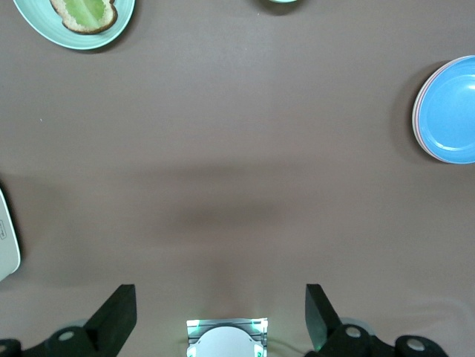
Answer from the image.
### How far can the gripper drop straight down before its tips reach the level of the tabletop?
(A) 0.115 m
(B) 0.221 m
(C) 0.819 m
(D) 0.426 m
(D)

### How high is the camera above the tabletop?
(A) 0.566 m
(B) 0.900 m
(A)

